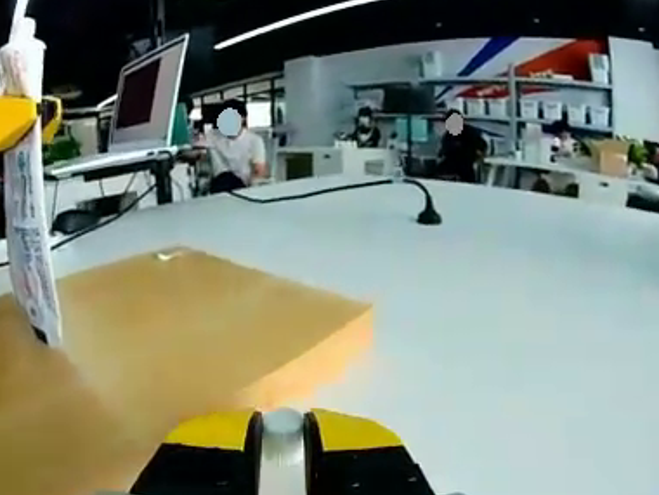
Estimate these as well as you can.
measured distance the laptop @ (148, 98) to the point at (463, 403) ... 0.83 m
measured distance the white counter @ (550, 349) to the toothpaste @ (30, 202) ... 0.31 m
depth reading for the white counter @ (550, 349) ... 0.21 m
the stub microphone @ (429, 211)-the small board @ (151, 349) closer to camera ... the small board
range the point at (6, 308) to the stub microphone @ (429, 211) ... 0.53 m
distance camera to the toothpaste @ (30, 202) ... 0.13 m
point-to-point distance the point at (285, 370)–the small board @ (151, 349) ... 0.07 m
